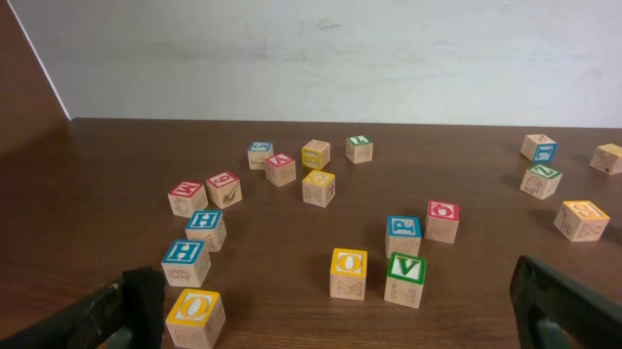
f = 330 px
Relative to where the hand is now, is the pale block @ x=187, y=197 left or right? left
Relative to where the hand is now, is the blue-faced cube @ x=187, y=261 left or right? left
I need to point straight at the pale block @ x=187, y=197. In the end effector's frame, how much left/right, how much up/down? left by 156 mm, down by 122 mm
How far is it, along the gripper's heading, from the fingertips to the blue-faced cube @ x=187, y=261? 149 mm
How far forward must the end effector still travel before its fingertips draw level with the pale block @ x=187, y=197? 245 mm
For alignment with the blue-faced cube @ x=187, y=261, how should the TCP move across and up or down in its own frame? left by 121 mm, down by 128 mm
